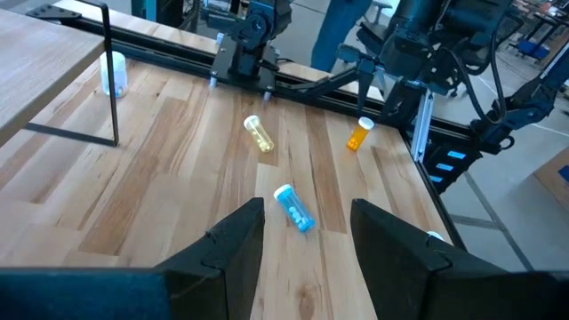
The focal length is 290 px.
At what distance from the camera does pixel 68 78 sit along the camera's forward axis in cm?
23.8

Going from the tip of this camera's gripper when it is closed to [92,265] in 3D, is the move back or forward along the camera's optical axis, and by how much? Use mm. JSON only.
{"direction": "forward", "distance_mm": 163}

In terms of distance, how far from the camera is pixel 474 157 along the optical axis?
70.8cm

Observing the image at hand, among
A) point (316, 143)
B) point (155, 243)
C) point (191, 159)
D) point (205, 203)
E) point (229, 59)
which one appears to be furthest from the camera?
point (229, 59)

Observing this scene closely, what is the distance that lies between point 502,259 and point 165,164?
216.1cm

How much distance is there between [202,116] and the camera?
1.573 feet

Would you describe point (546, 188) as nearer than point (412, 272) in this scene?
No

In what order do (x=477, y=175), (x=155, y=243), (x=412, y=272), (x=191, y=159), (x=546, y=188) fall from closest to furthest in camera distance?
(x=412, y=272)
(x=155, y=243)
(x=191, y=159)
(x=477, y=175)
(x=546, y=188)

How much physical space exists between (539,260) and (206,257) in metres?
2.580

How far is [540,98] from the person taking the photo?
0.575m

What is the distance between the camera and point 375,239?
0.275 ft

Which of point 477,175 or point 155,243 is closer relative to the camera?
point 155,243

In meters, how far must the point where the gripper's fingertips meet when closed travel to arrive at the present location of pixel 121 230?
0.275

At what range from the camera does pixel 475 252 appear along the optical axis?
1.752 metres

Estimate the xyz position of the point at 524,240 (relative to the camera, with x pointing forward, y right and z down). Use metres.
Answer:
(2.004, 1.673, 0.548)

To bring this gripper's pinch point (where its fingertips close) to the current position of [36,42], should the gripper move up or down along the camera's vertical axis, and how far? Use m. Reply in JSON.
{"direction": "up", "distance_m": 0.124}

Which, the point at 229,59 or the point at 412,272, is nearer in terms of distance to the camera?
the point at 412,272

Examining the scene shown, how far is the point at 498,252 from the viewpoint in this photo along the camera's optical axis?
1824 millimetres

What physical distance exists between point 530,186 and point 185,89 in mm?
3192

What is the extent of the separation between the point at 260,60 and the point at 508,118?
0.554m

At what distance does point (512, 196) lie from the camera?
2.381m

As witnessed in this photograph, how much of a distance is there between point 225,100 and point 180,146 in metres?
0.152

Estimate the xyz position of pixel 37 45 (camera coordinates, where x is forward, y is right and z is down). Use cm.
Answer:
(24.7, -21.5, -10.1)

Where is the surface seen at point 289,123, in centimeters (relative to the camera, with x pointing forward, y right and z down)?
(54.2, 0.6, -7.4)

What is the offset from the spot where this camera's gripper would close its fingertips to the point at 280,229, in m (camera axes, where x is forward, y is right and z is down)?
(0.259, -0.018, 0.067)

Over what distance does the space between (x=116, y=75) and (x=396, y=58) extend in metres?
0.411

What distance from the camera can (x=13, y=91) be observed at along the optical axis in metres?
0.204
